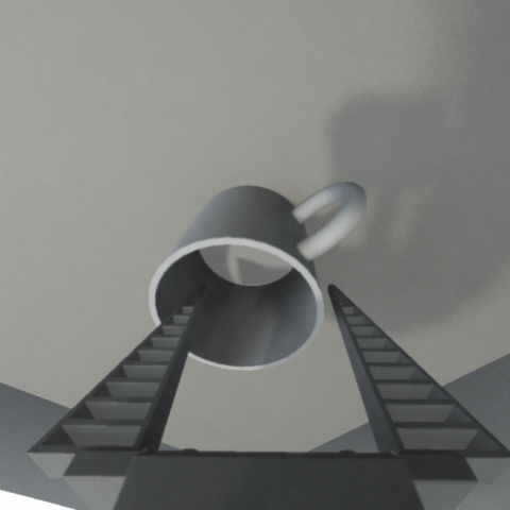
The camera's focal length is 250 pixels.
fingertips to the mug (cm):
5.5
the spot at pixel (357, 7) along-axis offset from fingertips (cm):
4.3
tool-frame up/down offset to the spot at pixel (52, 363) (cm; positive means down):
14.5
